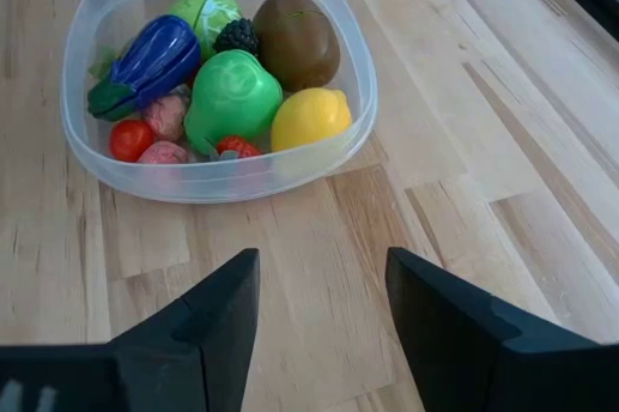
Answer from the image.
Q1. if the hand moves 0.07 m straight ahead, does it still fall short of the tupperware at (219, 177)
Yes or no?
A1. Yes.

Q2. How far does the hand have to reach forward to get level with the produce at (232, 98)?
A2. ~0.115 m.

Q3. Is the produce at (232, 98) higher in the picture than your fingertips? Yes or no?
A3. Yes.

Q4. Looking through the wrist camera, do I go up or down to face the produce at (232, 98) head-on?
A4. Up.

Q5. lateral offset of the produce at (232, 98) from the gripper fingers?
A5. Left by 0.042 m.

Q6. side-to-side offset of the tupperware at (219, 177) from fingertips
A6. Left by 0.048 m.

